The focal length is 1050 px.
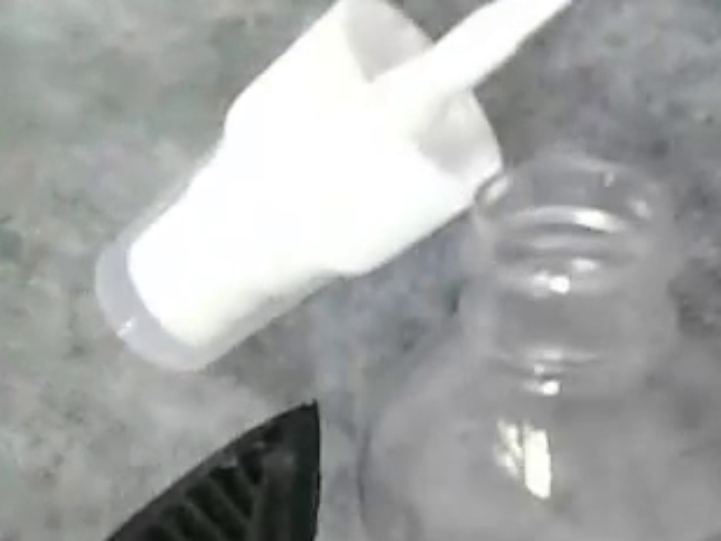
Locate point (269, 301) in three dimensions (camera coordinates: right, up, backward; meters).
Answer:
(-0.011, -0.004, -0.123)

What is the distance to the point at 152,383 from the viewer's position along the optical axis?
14.4 cm

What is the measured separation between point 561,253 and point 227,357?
47 mm

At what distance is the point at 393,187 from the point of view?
10.7cm

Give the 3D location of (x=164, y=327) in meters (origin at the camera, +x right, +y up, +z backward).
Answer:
(-0.024, -0.007, -0.130)

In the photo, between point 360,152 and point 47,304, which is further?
point 47,304

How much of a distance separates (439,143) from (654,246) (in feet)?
0.11

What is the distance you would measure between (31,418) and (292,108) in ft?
0.22

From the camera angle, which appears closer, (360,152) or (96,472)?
(360,152)

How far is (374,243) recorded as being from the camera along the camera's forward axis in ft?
0.37

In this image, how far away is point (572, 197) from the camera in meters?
0.12

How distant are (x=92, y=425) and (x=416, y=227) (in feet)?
0.21

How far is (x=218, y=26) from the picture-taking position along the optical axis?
120mm

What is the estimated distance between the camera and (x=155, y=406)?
14.6 centimetres

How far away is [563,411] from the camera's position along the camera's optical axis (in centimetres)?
13.1

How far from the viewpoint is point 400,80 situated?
108 mm

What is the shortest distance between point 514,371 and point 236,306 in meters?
0.04

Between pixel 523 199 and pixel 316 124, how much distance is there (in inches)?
1.12

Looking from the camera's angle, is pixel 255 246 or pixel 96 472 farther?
pixel 96 472

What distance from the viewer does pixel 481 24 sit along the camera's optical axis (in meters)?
0.11

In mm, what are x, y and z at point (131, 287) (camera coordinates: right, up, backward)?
(-28, -2, -132)
